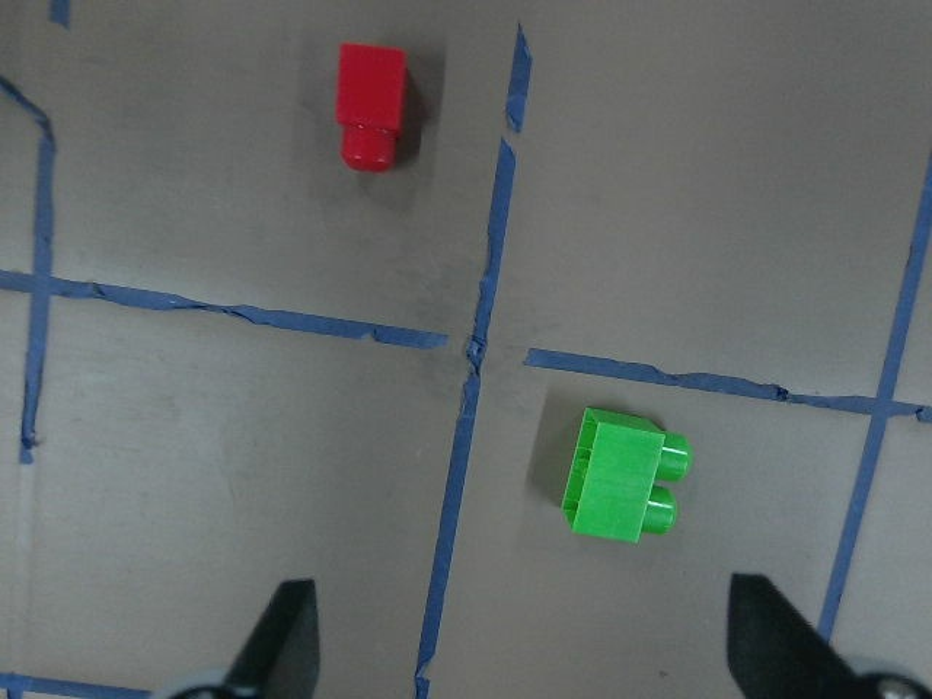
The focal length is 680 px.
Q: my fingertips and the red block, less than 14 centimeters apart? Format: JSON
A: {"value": false}
